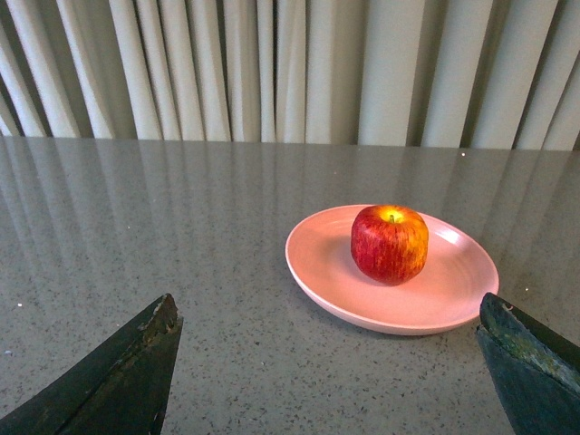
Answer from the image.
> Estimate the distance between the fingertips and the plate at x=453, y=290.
Roughly 26.8 centimeters.
